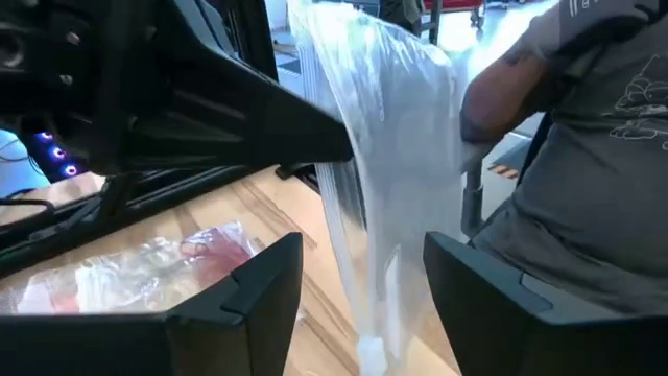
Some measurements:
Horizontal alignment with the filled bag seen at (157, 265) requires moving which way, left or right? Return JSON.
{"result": "left"}
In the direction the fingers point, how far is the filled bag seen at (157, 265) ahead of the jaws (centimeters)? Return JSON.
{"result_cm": 18.6}
